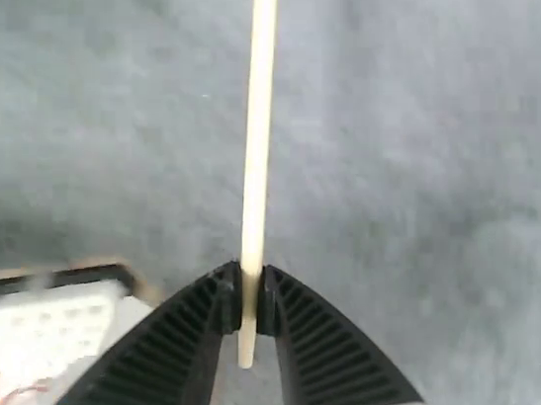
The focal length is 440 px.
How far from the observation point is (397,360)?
238 millimetres

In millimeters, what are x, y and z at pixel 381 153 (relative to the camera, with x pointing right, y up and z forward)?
(52, 23, 206)

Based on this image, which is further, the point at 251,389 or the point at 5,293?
the point at 251,389

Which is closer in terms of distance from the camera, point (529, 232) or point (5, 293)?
point (5, 293)

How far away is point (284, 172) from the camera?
8.02 inches

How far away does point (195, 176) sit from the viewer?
0.201m

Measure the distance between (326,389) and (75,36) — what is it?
0.551ft

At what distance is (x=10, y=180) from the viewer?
7.68 inches

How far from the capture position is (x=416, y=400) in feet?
0.265

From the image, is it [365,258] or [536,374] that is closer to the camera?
[365,258]

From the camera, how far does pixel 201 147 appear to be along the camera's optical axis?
0.650 ft

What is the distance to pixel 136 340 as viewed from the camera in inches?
3.72

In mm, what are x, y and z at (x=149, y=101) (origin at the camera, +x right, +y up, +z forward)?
(-51, 43, 192)

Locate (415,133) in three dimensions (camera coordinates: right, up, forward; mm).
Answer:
(68, 32, 206)

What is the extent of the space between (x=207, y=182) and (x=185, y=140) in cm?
2.1

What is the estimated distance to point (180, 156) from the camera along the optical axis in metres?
0.198

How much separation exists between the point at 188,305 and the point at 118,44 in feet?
0.409

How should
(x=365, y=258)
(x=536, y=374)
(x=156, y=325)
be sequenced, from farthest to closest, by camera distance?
(x=536, y=374) → (x=365, y=258) → (x=156, y=325)

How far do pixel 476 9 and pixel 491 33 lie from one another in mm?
13

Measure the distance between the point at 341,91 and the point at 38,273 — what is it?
6.28 inches

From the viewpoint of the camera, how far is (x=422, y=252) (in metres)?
0.221

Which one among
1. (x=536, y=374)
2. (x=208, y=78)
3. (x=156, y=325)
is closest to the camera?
(x=156, y=325)

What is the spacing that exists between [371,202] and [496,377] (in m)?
0.130
